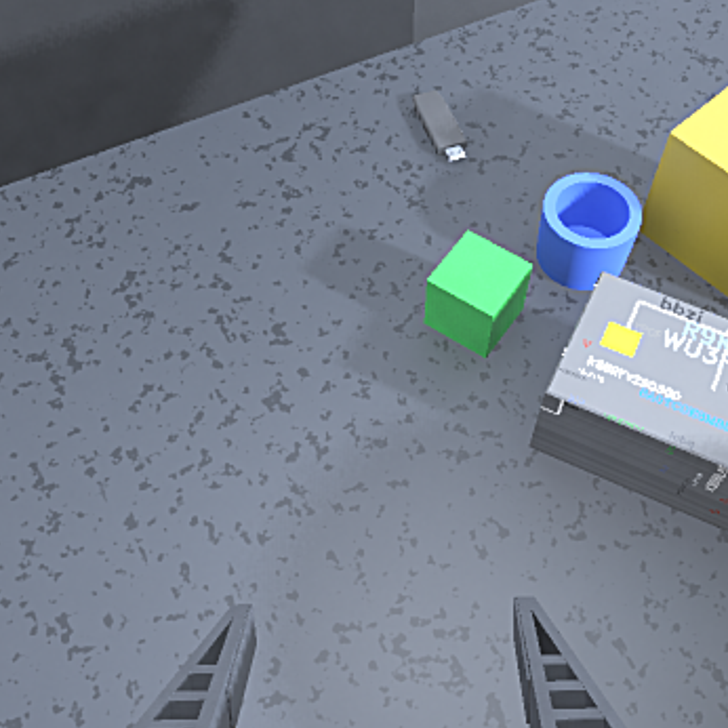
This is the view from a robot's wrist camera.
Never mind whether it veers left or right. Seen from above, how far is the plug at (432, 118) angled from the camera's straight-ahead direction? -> ~17 degrees.
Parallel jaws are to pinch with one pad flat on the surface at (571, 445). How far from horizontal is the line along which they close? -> ~0 degrees.
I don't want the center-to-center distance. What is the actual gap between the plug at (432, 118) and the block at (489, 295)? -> ~6 centimeters.
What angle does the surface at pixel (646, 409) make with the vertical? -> ~90 degrees.
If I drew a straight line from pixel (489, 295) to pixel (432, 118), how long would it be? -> ~12 centimeters.
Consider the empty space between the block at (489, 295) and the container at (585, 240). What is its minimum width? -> ~2 centimeters.
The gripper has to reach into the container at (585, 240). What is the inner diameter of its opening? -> ~3 centimeters.
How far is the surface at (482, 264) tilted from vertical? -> ~90 degrees.
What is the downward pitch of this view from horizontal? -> ~59 degrees.
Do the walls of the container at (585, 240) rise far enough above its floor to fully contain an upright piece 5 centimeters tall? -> No.
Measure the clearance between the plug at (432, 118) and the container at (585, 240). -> ~5 centimeters.
